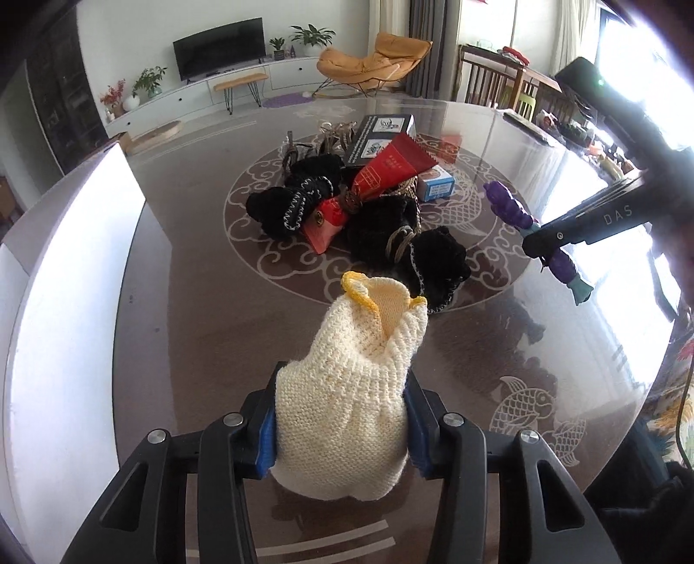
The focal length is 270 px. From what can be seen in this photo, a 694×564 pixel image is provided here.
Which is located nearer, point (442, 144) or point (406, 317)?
point (406, 317)

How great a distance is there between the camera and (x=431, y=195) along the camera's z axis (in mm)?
247

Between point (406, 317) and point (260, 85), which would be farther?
point (260, 85)

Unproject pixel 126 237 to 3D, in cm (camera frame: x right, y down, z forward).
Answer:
(-22.6, -6.7, 20.9)

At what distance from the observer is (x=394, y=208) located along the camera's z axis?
0.619 ft

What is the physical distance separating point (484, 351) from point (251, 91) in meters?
2.70

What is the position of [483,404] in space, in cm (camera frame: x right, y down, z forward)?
(10.0, 7.2, 15.8)

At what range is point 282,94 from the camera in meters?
1.92

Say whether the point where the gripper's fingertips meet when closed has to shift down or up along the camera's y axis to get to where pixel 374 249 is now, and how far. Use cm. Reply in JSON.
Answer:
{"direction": "up", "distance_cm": 7.4}

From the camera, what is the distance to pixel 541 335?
0.18 metres

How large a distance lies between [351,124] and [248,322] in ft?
0.82

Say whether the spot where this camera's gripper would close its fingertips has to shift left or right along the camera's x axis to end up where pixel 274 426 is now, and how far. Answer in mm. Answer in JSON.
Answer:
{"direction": "left", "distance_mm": 23}

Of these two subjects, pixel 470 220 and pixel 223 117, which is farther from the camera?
pixel 223 117

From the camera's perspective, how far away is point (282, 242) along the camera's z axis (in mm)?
216

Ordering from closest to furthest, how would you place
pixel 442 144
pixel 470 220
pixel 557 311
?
pixel 557 311, pixel 470 220, pixel 442 144

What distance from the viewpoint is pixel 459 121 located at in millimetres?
391

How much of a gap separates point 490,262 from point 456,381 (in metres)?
0.12

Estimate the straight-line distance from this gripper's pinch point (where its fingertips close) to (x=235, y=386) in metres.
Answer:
0.07

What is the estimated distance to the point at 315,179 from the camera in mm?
211

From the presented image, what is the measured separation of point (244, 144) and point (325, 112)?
0.545 ft

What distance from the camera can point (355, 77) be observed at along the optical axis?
1.36 metres

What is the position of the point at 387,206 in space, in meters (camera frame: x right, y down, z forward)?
(0.035, -0.072, 0.191)

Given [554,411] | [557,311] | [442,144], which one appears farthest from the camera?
[442,144]

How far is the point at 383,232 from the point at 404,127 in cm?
14.3

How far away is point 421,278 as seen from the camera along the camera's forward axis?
18.3 cm

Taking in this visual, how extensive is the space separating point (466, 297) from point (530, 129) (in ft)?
2.13

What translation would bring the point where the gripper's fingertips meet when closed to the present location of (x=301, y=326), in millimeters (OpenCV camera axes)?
(-26, -18, 46)
